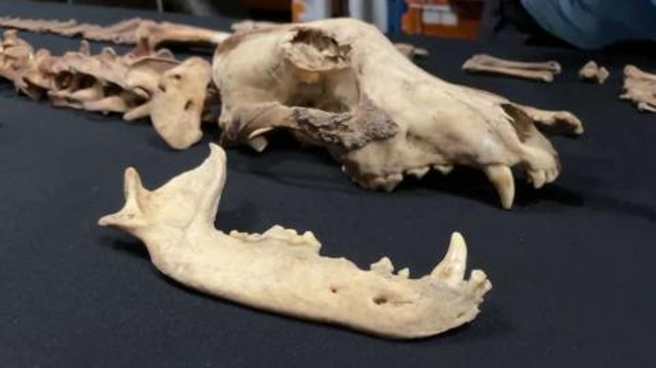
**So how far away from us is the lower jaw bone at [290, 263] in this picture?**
about 56 cm

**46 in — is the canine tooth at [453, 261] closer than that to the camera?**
yes

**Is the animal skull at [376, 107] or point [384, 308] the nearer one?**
point [384, 308]

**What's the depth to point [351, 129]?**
about 65 cm

